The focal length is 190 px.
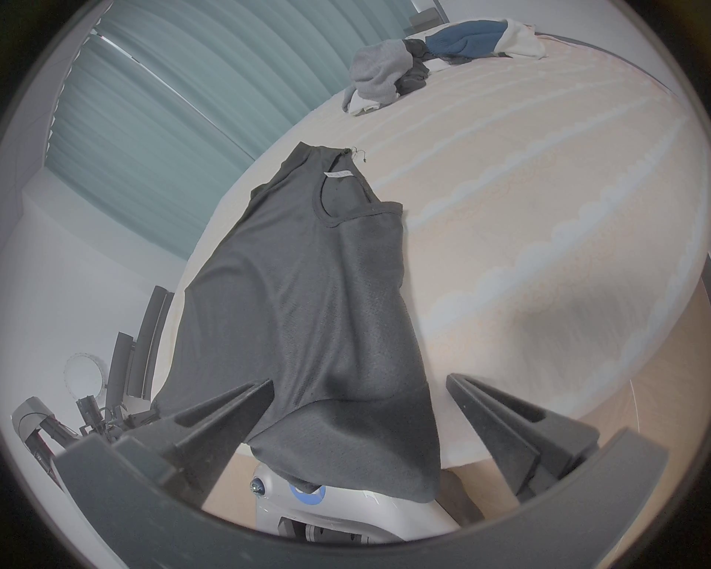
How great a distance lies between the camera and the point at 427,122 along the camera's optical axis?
202 millimetres

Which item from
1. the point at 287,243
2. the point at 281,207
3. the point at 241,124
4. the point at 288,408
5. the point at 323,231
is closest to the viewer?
the point at 288,408

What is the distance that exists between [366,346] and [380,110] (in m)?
0.45

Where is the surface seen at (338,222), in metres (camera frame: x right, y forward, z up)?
(-0.016, 0.180, 0.060)

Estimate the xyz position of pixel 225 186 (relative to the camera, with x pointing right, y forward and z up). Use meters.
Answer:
(-1.176, 1.406, 0.890)

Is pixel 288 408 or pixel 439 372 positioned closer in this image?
pixel 439 372

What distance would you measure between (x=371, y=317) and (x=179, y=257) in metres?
2.99

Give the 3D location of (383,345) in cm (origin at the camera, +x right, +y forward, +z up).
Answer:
(1.6, 10.4, -3.4)

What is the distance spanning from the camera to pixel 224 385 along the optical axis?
0.18m

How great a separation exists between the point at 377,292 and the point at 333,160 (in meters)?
0.25

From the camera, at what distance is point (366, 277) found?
128mm

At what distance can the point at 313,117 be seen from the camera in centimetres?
74.0

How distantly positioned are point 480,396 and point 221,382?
255mm

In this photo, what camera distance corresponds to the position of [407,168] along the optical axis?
18.1 centimetres

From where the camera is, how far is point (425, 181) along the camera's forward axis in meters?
0.16

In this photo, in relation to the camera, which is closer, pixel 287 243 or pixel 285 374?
pixel 285 374

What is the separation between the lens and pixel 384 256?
0.442 ft

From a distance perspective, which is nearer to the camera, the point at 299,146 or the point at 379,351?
the point at 379,351

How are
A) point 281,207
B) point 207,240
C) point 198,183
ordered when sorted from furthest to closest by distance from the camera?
point 198,183 → point 207,240 → point 281,207

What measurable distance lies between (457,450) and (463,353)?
0.175ft

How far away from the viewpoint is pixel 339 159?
0.867 feet

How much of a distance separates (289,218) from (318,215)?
7.2 centimetres

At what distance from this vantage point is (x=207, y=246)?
663 mm
